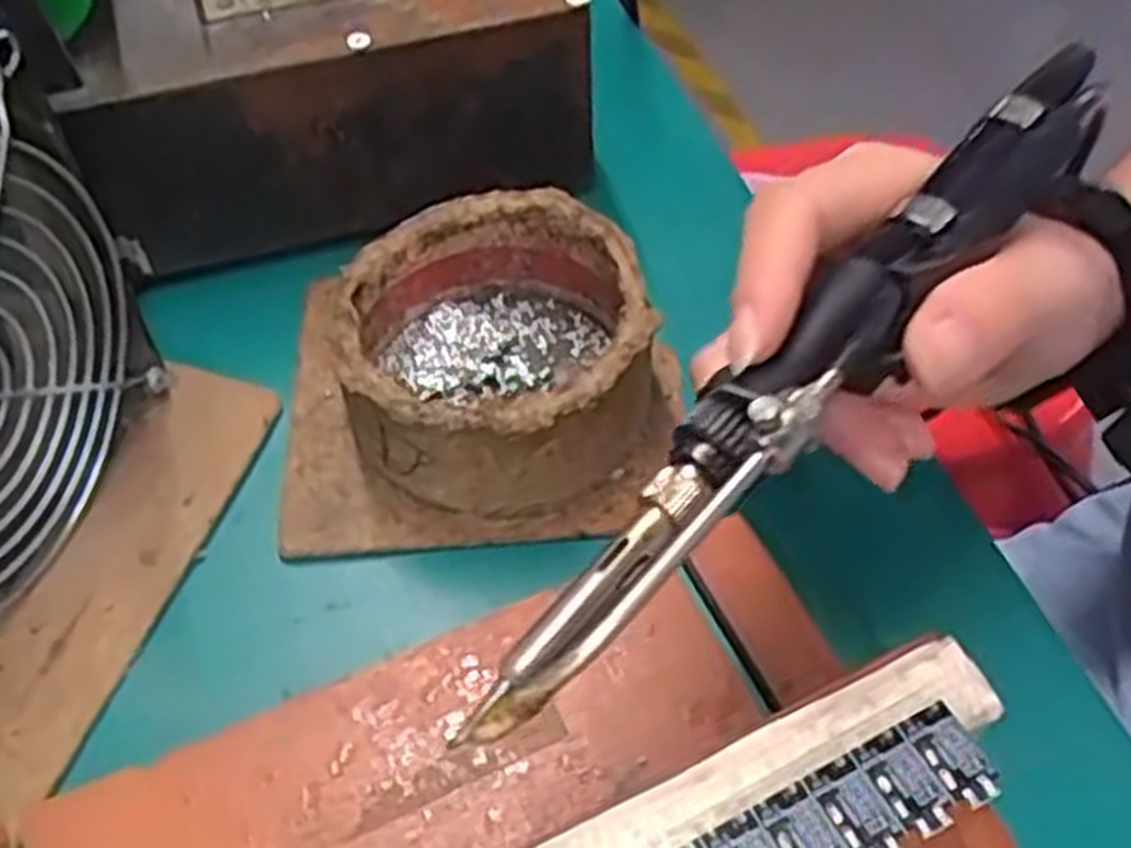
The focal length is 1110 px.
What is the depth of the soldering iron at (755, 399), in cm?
22.2
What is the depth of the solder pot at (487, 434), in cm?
29.8
